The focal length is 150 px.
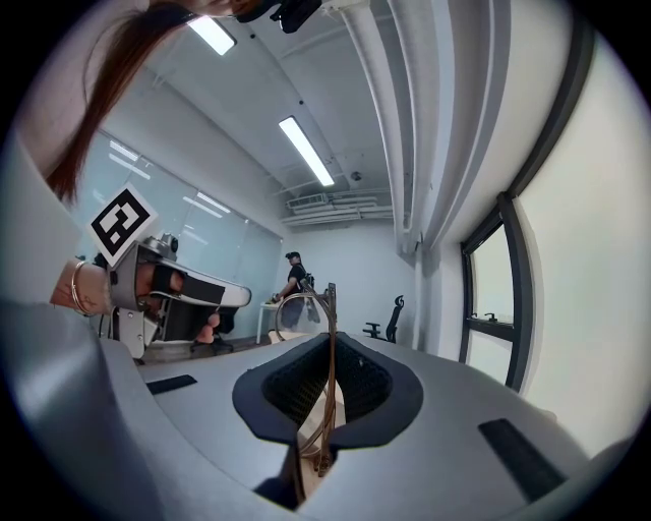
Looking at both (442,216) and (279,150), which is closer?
(442,216)

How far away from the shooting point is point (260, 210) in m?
3.12

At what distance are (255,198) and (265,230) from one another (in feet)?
2.43

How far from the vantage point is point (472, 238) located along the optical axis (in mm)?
1212

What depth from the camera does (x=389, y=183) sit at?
2694 mm

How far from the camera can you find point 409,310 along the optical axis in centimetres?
242.1

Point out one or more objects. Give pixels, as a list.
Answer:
- glasses (332, 317)

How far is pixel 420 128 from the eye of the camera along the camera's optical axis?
629mm

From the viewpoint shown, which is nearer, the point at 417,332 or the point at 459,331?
the point at 459,331

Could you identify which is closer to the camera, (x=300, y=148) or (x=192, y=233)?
(x=300, y=148)

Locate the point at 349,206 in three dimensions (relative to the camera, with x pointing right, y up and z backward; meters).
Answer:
(0.347, 1.047, -2.927)

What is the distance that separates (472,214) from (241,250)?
11.363ft

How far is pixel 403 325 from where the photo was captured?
7.836ft

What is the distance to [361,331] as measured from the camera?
2638 mm

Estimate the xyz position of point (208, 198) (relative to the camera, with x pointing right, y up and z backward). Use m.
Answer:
(-2.127, 1.031, -2.112)

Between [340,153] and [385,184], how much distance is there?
107.8cm

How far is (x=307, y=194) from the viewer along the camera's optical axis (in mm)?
3487

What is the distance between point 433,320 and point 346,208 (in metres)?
2.42
